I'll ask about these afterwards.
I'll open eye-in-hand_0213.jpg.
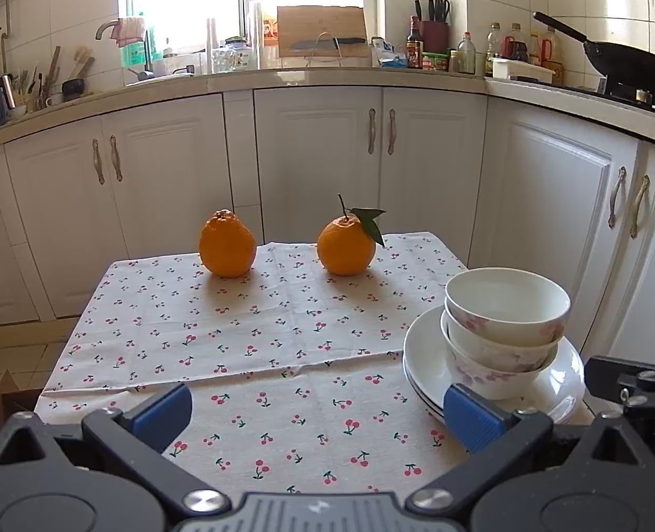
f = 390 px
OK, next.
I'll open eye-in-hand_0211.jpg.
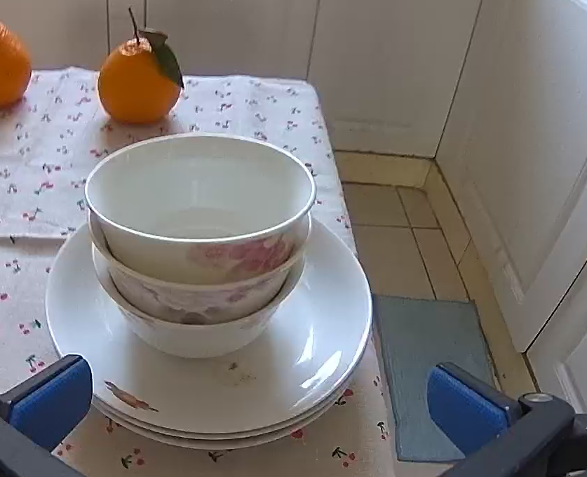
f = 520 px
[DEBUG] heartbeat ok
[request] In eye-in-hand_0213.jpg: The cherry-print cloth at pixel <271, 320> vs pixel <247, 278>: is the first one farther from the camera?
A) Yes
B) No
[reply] B
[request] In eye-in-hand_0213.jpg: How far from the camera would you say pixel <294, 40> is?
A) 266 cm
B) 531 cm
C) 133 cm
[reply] C
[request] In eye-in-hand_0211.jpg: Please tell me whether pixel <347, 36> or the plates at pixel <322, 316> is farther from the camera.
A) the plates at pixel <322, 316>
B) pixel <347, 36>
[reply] B
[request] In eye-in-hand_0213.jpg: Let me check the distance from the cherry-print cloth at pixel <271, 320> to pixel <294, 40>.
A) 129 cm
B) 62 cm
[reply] A
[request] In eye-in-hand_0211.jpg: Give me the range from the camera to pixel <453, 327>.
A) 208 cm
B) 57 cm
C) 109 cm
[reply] C
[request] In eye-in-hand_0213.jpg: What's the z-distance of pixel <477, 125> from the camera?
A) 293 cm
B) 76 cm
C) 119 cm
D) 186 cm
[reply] C
